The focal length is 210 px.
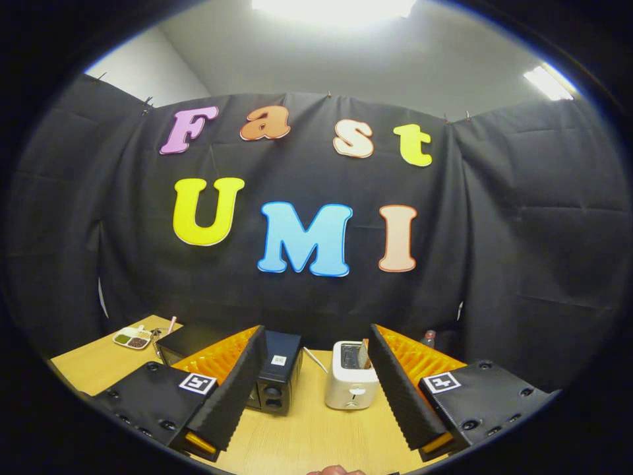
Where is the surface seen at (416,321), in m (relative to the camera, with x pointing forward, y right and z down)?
(0.787, 0.435, 0.422)

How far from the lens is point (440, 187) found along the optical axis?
2.706 feet

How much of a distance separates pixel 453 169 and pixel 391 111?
46.8 centimetres

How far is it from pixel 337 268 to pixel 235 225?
0.434m

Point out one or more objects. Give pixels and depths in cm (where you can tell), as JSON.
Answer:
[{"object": "small white divided dish", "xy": [133, 338]}, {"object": "red cap", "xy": [428, 338], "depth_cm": 53.1}, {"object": "black toaster oven", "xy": [271, 377], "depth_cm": 31.5}, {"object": "white toaster", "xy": [351, 382], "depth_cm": 33.4}, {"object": "thin white cable", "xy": [313, 357]}]

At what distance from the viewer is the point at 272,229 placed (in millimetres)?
782

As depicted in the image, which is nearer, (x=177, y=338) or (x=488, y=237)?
(x=177, y=338)

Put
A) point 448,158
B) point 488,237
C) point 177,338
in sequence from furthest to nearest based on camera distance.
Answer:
point 448,158, point 488,237, point 177,338

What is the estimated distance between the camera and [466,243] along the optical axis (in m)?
0.768

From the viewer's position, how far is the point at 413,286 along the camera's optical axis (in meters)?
0.814

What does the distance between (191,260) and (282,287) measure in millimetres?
393

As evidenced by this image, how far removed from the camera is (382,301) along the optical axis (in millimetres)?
808

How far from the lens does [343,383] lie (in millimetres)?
339

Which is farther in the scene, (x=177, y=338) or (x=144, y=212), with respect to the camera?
(x=144, y=212)

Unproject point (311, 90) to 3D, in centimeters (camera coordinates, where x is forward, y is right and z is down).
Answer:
(83.9, -3.3, -87.1)

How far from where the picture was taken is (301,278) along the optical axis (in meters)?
0.787

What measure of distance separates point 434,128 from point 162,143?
55.52 inches

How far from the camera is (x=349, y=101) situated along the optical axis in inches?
33.05
